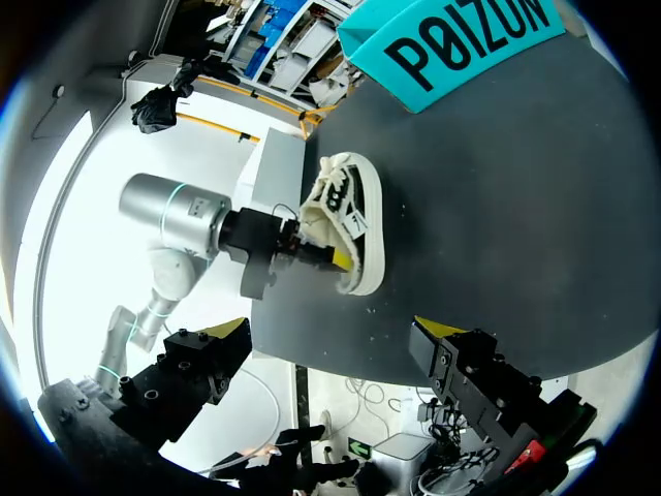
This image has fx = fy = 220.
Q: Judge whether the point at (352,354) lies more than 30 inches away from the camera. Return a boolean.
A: false
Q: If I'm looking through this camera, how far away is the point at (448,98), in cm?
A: 25 centimetres.
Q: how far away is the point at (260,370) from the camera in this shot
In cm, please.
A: I'd estimate 152 centimetres.
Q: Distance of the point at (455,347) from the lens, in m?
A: About 0.06 metres.
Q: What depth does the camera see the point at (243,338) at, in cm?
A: Looks like 10 centimetres.
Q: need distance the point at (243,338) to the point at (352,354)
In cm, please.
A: Around 27 centimetres, point to point.
